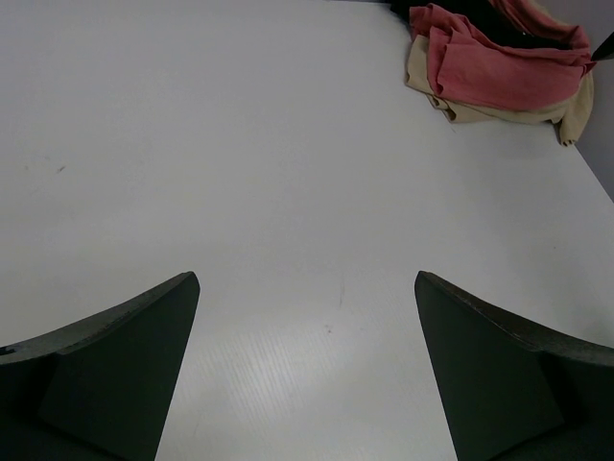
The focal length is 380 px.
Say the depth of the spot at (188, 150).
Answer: 42.6cm.
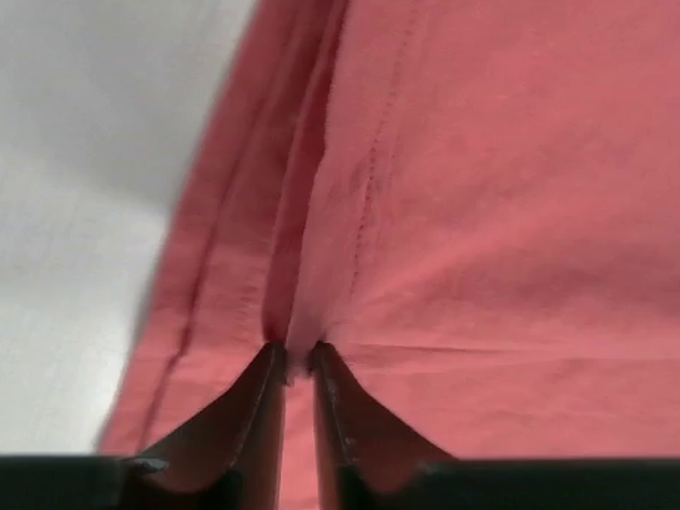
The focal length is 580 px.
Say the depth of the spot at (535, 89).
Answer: 16.7cm.
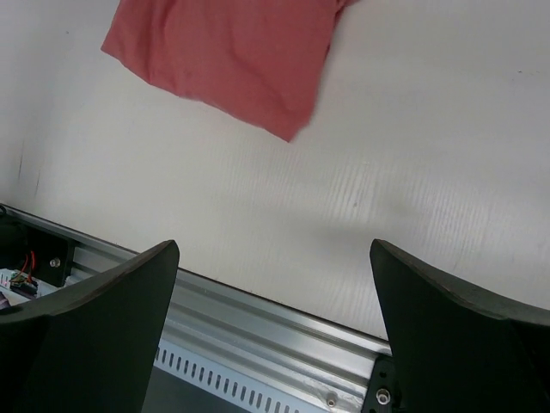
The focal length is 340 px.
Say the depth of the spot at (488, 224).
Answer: 29.9cm.
